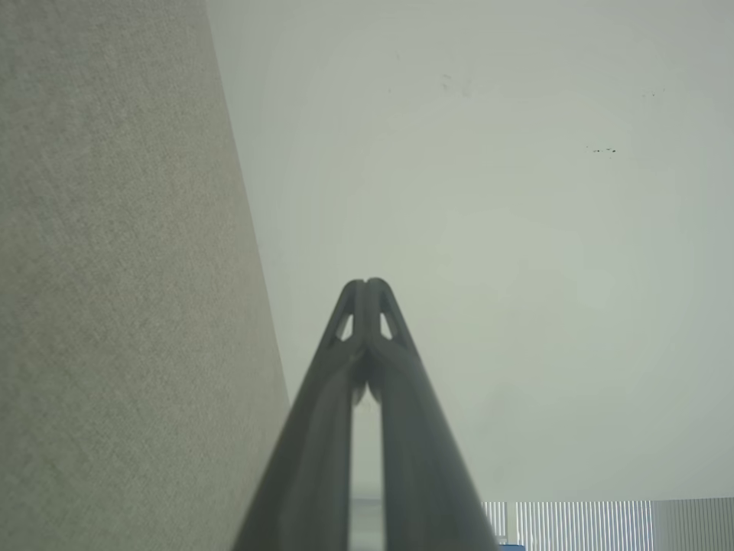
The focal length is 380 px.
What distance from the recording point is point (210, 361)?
31.2cm

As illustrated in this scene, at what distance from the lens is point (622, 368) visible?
802 mm

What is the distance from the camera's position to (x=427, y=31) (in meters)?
0.48

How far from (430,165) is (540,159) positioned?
176 mm

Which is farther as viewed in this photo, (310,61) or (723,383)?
(723,383)

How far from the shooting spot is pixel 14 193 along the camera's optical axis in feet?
0.47

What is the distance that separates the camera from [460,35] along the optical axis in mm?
487

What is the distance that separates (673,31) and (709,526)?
1.24m

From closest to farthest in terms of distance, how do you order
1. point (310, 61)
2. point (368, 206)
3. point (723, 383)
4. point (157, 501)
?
point (157, 501) < point (310, 61) < point (368, 206) < point (723, 383)

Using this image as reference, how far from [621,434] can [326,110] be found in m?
0.95

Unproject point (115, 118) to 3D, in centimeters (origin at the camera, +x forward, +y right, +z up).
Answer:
(19.9, -13.5, 8.4)

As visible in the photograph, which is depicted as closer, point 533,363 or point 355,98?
point 355,98

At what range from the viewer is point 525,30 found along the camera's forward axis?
0.48m

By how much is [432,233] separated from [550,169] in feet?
0.72

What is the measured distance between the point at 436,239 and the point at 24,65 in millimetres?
592

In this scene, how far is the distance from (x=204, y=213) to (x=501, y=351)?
2.332 feet

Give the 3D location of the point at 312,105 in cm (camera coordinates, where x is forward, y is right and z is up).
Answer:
(54.1, -8.0, 24.8)

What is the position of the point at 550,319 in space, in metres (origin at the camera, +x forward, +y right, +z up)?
(0.766, 0.380, -0.090)

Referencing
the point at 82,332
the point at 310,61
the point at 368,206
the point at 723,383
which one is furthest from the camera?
the point at 723,383

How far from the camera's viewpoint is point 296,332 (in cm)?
81.3

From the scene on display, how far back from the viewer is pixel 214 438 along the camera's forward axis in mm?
317

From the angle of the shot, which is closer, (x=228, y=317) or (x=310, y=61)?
(x=228, y=317)

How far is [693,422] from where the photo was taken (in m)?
0.85
